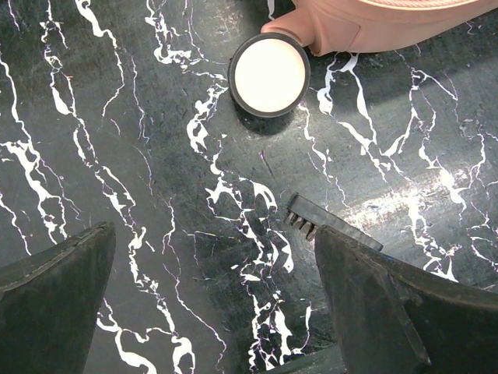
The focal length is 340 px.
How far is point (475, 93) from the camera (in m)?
0.253
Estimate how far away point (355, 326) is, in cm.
10.6
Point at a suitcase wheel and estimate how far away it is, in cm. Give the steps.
Position in the image: (270, 74)
Opposite edges: (242, 108), (296, 41)
Span in pixels = √((296 − 242)² + (108 − 41)²) = 86 px
Physical span ≈ 5.4 cm
Depth = focal length × physical span ÷ span in pixels = 340 × 5.4 ÷ 86 = 21.3 cm
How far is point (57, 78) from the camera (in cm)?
29.3
